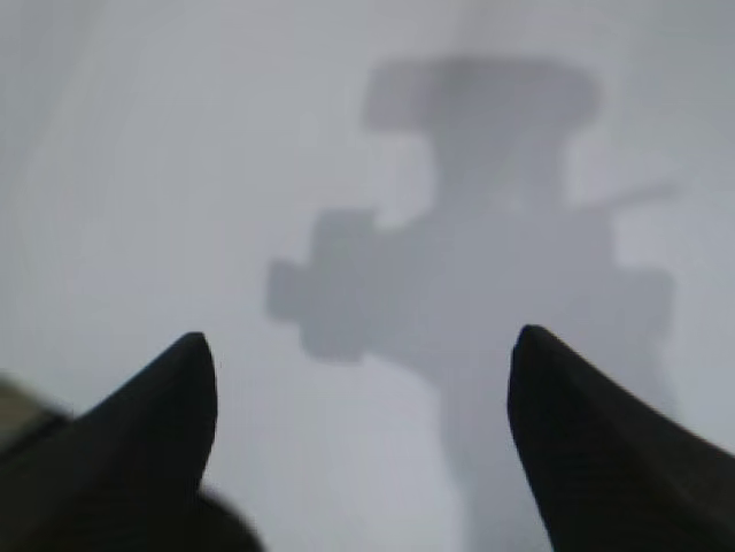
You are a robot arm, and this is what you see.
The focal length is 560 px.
Point (293, 521): less than 7 centimeters from camera? (yes/no)
=> no
How far off is point (403, 248) from whoever took this picture? (Unit: cm)
=> about 18.2 centimeters
How far from the camera would you say point (147, 289) is? (Unit: cm)
=> about 18.6 centimeters
Camera distance of point (520, 250)? (Unit: cm)
=> about 17.9 centimeters
So how far away from us is point (59, 320) in this picture? (Unit: cm)
=> about 18.7 centimeters
I want to know how far point (549, 237) is from the camera. (Unit: cm)
=> about 17.9 centimeters
